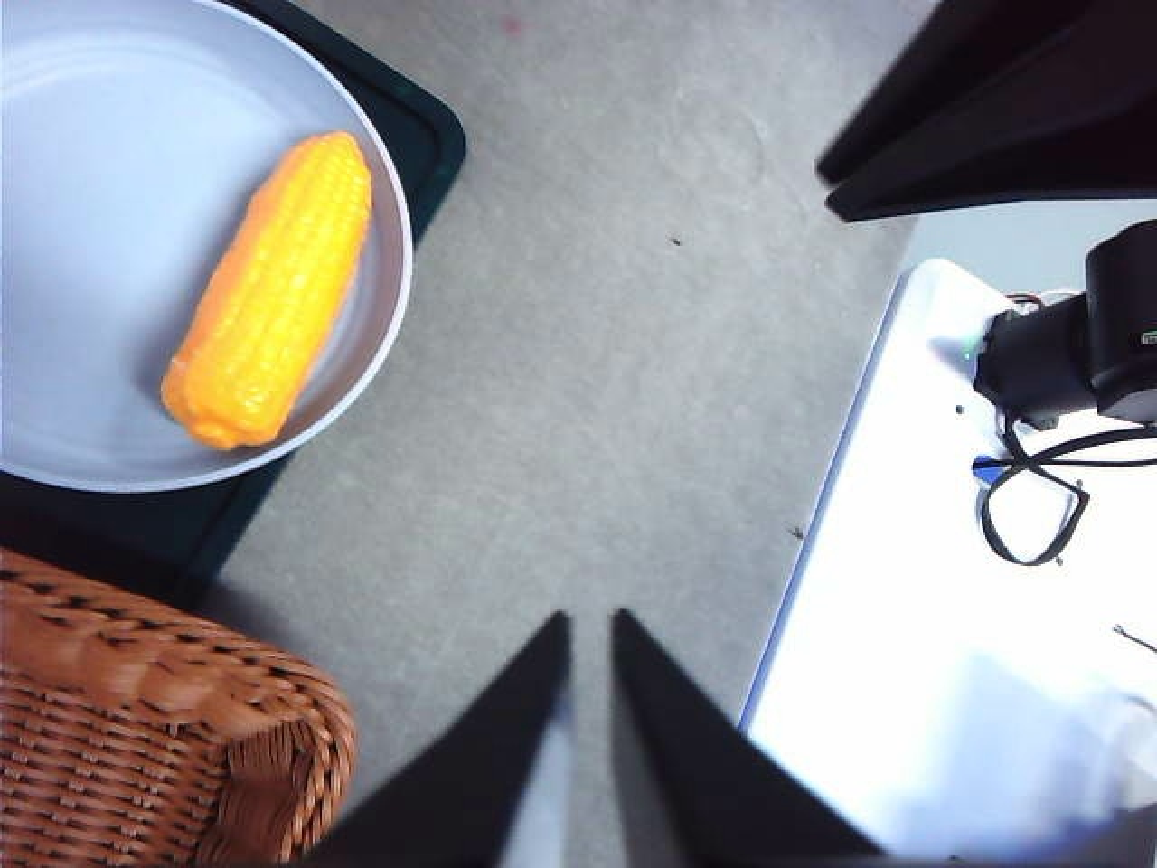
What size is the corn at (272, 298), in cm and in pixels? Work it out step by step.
Physical size ≈ 14.0 cm
Edges: (201, 442), (353, 138)
Size in pixels = √((353 - 201)² + (442 - 138)²) = 340 px
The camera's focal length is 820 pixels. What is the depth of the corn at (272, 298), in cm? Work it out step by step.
Depth = focal length · physical size / size in pixels = 820 · 14.0 / 340 = 33.8 cm
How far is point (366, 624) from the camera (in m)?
0.344
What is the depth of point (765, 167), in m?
0.462
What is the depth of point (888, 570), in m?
0.438
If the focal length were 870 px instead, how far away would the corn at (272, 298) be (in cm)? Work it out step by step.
Depth = focal length · physical size / size in pixels = 870 · 14.0 / 340 = 35.8 cm
